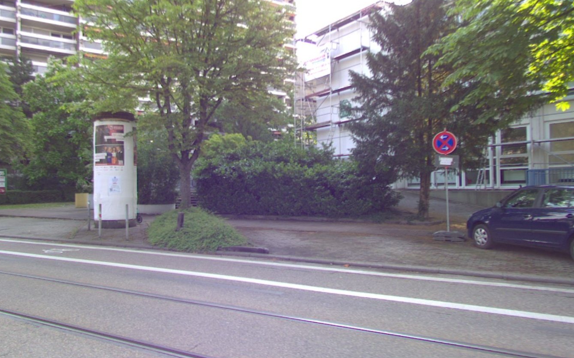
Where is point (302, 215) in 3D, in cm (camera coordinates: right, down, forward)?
(61, 142, 1702)

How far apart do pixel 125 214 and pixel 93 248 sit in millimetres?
4377

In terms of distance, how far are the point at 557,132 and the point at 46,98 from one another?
33.7m

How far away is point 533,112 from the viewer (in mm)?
14067

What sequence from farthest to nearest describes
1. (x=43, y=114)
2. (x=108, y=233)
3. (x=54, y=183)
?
(x=54, y=183)
(x=43, y=114)
(x=108, y=233)

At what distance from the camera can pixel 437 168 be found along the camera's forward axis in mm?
14733

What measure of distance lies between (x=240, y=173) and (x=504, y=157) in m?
9.77

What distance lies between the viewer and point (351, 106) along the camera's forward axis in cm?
2689

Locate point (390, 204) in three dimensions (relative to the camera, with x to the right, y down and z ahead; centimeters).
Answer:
(373, 90, 1589)

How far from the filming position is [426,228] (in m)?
13.0

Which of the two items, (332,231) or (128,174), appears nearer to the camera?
(332,231)

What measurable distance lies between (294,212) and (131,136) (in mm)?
6952

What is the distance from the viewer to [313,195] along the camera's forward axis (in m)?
16.8

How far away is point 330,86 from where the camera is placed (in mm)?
27349

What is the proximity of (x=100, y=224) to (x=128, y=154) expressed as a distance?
2.50 meters

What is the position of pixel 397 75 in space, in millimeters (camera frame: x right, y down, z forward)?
(3744, -3433, 14848)

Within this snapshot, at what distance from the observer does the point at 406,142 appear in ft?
47.6

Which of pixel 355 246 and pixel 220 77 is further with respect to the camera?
pixel 220 77

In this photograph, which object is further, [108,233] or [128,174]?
[128,174]

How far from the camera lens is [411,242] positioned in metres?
10.5

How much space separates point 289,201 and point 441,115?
21.6ft

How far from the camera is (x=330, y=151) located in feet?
63.8

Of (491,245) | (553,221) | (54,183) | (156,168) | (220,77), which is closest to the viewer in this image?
(553,221)
